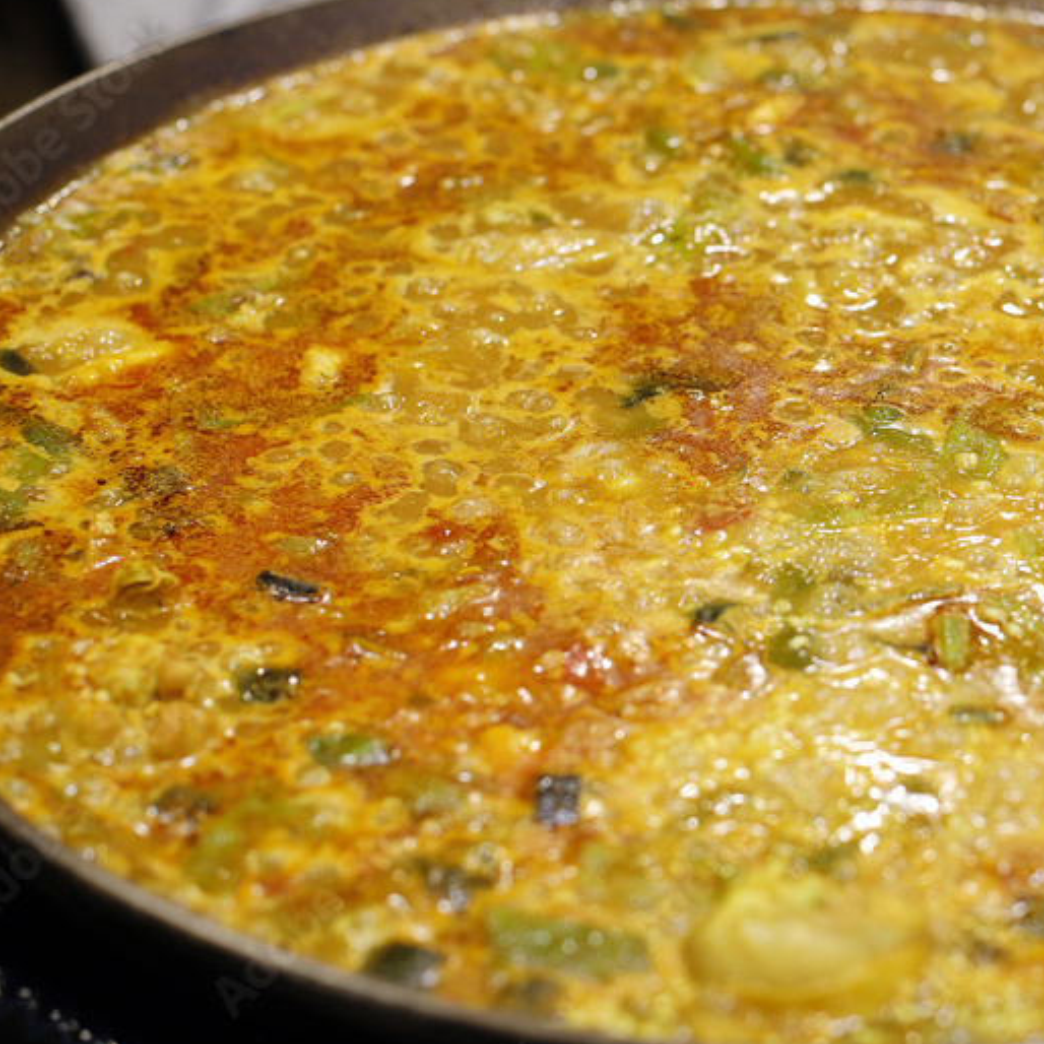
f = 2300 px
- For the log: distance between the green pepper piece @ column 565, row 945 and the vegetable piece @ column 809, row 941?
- 63 millimetres.
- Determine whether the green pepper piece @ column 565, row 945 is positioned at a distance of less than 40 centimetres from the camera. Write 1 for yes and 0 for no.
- 0
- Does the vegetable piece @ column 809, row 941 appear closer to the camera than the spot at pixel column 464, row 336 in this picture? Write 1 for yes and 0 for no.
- 1
